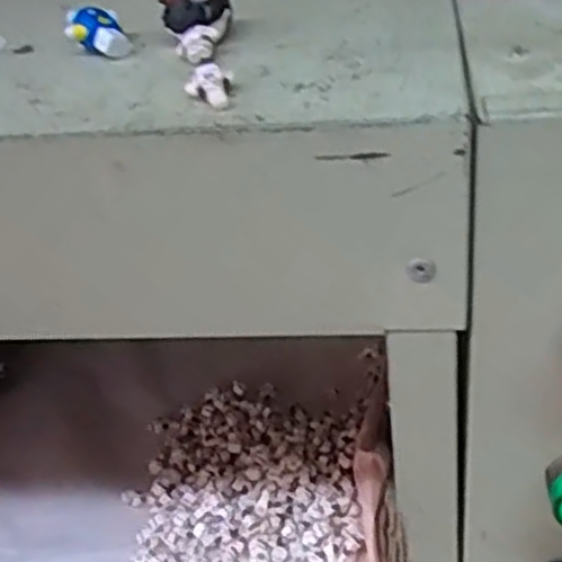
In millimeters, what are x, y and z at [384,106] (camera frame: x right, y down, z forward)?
(26, -44, 201)

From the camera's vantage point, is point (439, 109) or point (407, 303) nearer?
point (439, 109)

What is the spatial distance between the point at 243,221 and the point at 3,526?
29.4 centimetres

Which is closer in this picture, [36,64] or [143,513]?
[36,64]

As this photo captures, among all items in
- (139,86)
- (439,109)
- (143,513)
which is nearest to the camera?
(439,109)

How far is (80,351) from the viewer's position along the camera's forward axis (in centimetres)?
53.1

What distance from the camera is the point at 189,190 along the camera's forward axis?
215 mm

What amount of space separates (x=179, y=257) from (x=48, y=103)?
5.5cm

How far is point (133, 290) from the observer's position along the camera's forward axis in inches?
9.45

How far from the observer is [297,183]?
0.211 meters

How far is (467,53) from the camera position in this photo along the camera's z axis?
0.220 metres

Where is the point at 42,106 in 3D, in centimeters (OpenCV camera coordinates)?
(-6.5, -4.8, 22.3)

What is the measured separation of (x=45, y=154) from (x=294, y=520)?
252 millimetres

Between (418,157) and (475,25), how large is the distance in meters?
0.060

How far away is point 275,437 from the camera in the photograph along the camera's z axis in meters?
0.436

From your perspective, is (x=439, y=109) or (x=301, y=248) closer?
(x=439, y=109)

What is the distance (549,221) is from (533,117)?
33mm

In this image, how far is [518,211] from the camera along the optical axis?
21.0 centimetres

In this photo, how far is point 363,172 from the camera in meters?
0.206

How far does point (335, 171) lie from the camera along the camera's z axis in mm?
207

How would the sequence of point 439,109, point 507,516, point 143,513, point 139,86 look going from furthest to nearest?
1. point 143,513
2. point 507,516
3. point 139,86
4. point 439,109

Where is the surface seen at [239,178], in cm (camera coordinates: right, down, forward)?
(-1.1, -2.7, 21.1)
